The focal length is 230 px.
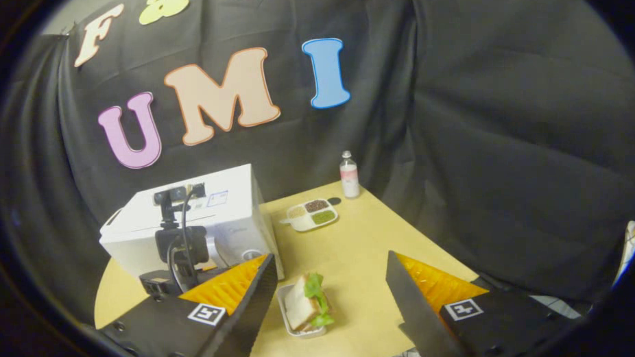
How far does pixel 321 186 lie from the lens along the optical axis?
0.93 metres

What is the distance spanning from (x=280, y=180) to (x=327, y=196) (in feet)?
0.64

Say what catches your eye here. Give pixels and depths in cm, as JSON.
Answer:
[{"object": "table", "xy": [363, 256], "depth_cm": 52.6}, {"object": "sandwich", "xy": [308, 304], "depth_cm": 31.1}, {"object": "booth wall", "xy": [507, 140], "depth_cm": 48.4}]

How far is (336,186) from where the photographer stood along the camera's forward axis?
89.9 cm

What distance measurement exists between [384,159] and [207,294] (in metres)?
0.96

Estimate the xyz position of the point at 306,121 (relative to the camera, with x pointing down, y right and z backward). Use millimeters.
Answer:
(-238, -41, -788)

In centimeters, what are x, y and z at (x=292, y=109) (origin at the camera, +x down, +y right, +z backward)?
(-28.0, -9.2, -74.9)

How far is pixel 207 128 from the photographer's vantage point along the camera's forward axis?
68.6cm

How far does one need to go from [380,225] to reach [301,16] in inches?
33.96

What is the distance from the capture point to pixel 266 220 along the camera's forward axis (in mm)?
567

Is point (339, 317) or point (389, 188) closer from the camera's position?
point (339, 317)

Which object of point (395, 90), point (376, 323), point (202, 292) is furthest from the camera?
point (395, 90)

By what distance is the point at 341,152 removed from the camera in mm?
877

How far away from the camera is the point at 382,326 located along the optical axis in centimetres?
32.1

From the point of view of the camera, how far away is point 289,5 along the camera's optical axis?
54.5 cm

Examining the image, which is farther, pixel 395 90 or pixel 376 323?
pixel 395 90

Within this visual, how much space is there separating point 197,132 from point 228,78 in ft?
0.79

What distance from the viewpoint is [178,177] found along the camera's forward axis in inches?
28.70
